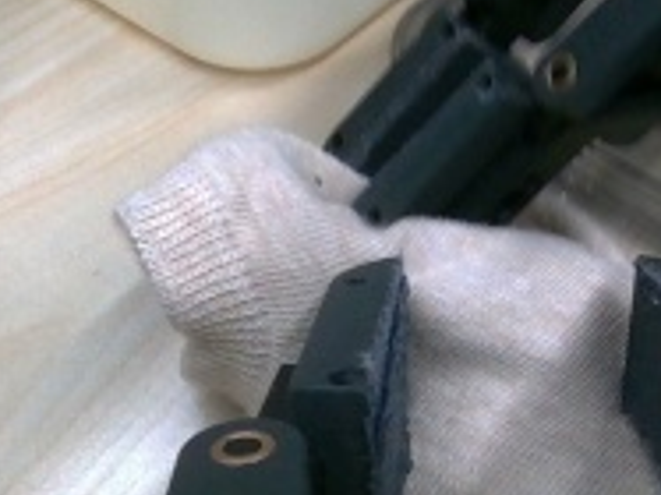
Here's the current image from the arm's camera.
Question: Which is nearest the camera out of point 418,199 and point 524,344?
Answer: Point 524,344.

Question: Which is more close to camera, point 157,33 or the beige sock located at 500,365?
Answer: The beige sock located at 500,365.

Question: So how far is the beige sock located at 500,365 from point 157,33?
Answer: 12.9 cm.

Question: Depth estimate for point 630,51, please.
Answer: 9.4 cm.

